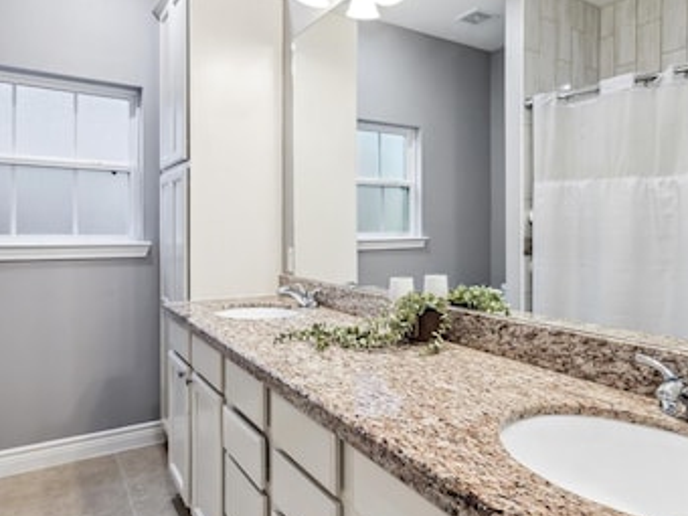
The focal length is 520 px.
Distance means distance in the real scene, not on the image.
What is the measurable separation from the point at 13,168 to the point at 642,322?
2.87 metres

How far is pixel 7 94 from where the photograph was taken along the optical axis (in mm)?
2702

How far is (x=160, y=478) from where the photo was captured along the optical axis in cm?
261

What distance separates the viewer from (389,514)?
841 mm

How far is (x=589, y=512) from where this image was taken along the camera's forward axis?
598 mm

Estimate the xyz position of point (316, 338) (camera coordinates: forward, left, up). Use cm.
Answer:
(149, 7, -22)

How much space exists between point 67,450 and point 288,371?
6.95ft

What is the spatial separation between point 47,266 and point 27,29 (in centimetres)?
115

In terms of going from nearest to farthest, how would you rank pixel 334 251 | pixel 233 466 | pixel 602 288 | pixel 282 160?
pixel 602 288 < pixel 233 466 < pixel 334 251 < pixel 282 160

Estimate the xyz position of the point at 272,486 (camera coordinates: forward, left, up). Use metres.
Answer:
(1.29, 0.16, -0.54)

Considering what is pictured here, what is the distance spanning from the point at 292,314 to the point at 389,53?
1084 millimetres

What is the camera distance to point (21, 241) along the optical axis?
2.71 metres

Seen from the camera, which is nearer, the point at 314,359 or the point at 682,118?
the point at 682,118

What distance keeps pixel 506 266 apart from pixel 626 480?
64 centimetres

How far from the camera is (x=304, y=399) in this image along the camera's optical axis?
41.7 inches

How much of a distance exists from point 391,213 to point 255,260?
3.22ft

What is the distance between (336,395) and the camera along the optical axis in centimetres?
105

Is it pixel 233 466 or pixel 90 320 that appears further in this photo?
pixel 90 320

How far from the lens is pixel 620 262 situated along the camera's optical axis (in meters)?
1.10

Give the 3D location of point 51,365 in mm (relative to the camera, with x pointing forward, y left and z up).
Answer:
(2767, 1434, -522)

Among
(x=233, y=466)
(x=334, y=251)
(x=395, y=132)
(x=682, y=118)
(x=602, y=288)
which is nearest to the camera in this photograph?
(x=682, y=118)

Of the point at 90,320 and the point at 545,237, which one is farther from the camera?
the point at 90,320

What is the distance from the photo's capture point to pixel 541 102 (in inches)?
49.5
